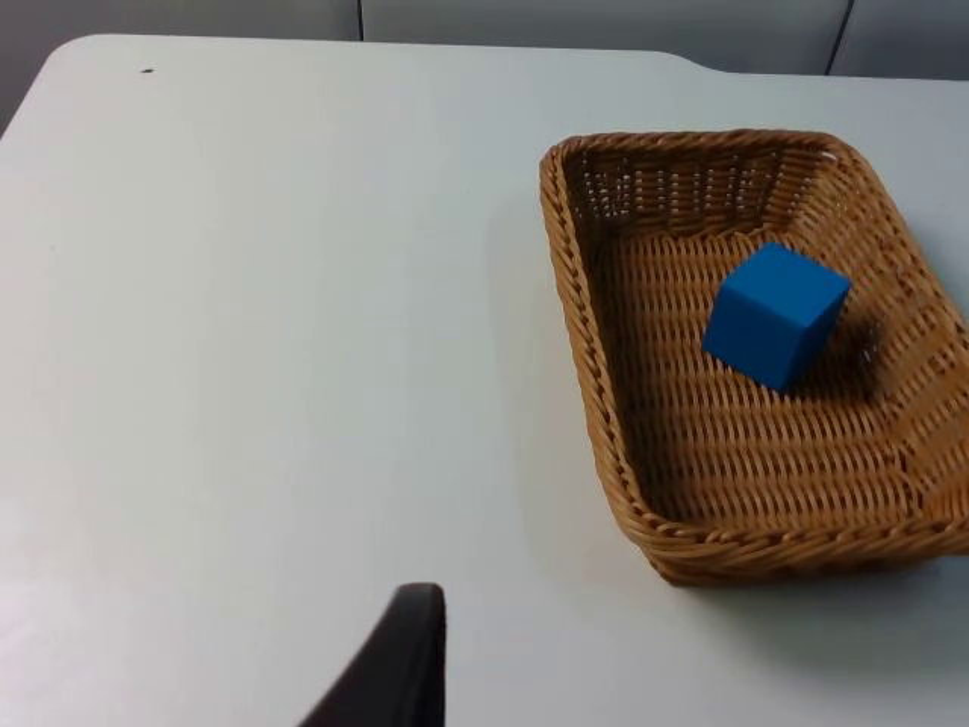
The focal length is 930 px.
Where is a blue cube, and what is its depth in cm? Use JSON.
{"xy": [774, 314], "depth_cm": 48.1}
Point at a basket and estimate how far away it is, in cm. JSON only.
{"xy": [582, 343], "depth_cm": 46.6}
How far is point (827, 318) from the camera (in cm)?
49.1
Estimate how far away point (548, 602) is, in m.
0.437
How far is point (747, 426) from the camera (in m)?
0.500
